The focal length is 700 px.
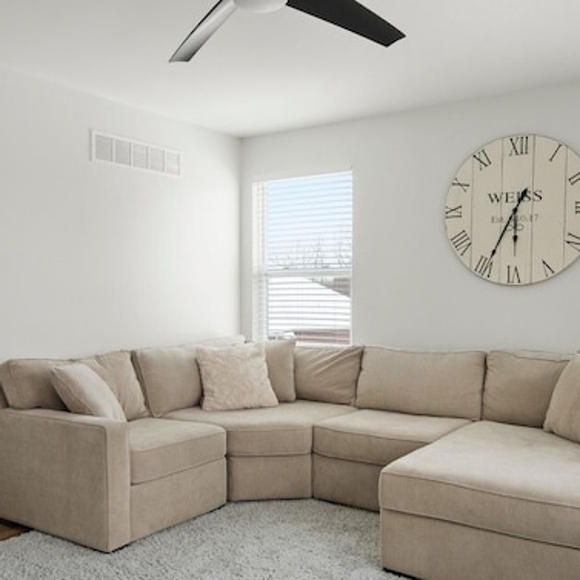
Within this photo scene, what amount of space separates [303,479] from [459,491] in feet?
4.43

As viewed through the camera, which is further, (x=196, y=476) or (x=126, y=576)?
(x=196, y=476)

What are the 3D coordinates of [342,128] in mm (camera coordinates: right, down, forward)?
(374, -1159, 5008)

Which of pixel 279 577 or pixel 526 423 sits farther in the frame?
pixel 526 423

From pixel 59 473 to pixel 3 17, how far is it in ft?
6.89

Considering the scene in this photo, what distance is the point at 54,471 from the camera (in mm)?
3292

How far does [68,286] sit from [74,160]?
76cm

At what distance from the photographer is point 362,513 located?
147 inches

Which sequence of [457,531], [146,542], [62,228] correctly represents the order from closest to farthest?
1. [457,531]
2. [146,542]
3. [62,228]

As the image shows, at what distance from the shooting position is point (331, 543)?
3274mm

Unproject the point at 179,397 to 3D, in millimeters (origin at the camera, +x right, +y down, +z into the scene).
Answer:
(-685, 665, 4276)

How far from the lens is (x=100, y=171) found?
4.31 m

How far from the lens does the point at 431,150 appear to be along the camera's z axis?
15.1 ft

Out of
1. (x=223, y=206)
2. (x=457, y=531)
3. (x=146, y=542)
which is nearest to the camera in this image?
(x=457, y=531)

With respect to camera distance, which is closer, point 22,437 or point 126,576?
point 126,576

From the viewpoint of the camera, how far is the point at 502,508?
2.66 meters

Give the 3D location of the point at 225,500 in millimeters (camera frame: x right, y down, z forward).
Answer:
(-358, 1164, 3827)

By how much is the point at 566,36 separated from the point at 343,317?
7.91 ft

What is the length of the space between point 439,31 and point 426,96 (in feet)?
3.57

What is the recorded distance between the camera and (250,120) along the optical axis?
4.96m

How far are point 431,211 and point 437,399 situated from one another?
1.26 m

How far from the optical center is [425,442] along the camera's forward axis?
11.9 ft

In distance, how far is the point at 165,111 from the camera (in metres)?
4.67
